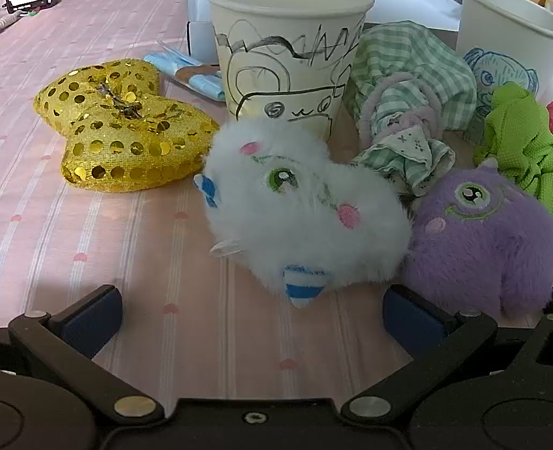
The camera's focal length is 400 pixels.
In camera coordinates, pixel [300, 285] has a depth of 13.4 cm.
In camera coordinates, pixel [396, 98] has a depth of 17.2 cm.
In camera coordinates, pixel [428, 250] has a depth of 14.3 cm.
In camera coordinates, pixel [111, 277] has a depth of 15.8 cm.
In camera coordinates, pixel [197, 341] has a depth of 14.3 cm.
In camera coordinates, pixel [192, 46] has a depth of 26.0 cm.
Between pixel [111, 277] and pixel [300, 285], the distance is 8.1 cm.
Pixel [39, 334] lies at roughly 8.0 cm from the camera.
